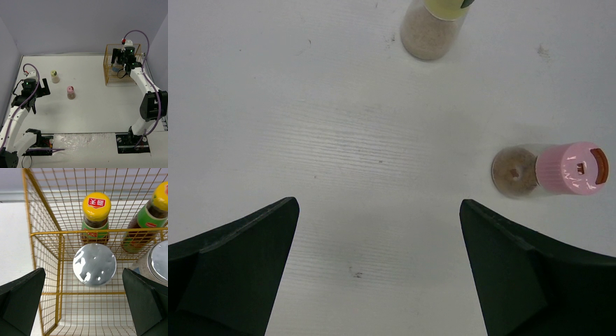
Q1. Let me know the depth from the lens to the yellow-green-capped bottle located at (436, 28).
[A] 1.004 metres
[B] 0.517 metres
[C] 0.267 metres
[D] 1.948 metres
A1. C

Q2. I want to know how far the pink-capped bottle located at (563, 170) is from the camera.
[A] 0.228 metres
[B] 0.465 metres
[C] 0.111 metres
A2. A

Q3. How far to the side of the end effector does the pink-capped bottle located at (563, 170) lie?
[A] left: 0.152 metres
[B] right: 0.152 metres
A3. B

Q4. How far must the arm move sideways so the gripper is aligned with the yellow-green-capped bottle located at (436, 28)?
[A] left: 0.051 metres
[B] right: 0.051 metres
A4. B

